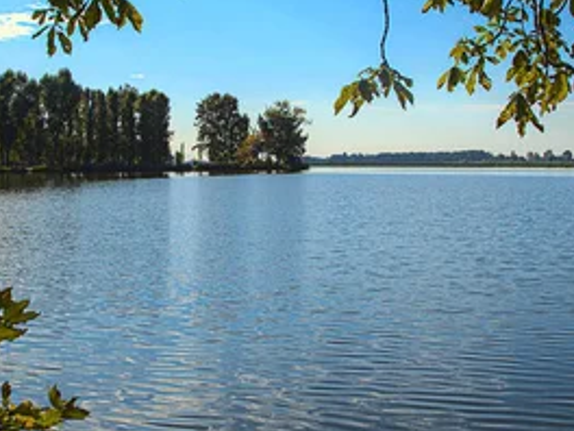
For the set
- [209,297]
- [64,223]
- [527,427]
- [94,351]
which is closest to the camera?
[527,427]

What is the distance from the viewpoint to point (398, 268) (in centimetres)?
2065

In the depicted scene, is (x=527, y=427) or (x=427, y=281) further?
(x=427, y=281)

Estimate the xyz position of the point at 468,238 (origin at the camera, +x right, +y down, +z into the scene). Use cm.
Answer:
(682, 80, 2888)

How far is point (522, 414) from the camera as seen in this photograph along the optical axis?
8.90m

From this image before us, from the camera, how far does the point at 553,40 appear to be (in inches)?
124

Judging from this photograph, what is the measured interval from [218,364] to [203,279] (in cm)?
773

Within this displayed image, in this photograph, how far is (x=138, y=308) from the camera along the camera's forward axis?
15.1 meters

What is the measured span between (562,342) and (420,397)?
13.1ft

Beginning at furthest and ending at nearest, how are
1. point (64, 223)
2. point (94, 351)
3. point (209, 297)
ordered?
point (64, 223), point (209, 297), point (94, 351)

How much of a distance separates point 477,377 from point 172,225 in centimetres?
2405

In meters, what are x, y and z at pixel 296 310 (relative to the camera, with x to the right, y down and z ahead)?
(0.18, 1.83, 15.04)

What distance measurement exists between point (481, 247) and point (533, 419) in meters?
17.5

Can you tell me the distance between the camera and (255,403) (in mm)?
9202

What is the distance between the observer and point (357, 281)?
1839 cm

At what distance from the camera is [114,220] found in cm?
3459

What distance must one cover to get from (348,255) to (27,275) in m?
9.56

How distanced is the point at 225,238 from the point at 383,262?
8.29m

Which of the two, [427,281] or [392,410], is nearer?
[392,410]

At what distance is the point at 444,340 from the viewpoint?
12566mm

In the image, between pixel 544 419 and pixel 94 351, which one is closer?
pixel 544 419

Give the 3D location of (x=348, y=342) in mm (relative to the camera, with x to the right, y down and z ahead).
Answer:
(978, 2009, 12343)

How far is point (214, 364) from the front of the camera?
11047mm
